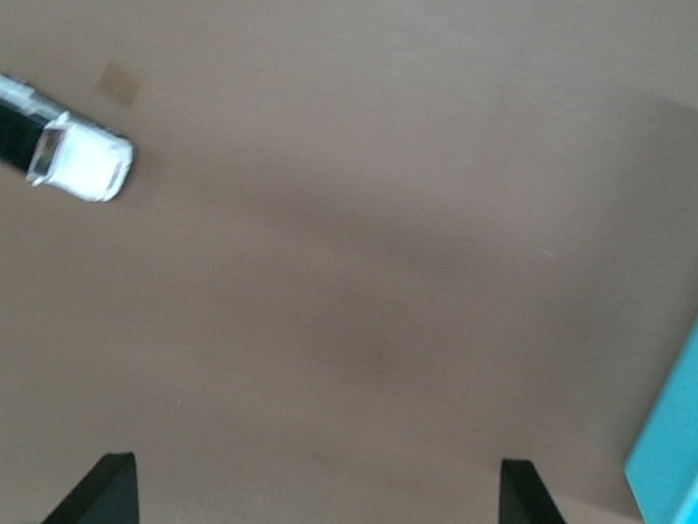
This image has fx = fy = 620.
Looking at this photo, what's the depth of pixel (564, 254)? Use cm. Close to 48 centimeters.
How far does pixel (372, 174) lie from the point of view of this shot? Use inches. It's roughly 19 inches from the lens.
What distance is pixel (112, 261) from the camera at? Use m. Estimated at 0.50 meters.
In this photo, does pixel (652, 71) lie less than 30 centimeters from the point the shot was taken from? No.
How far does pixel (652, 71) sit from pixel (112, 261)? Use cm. The distance is about 44 centimeters.
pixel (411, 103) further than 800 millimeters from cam No.
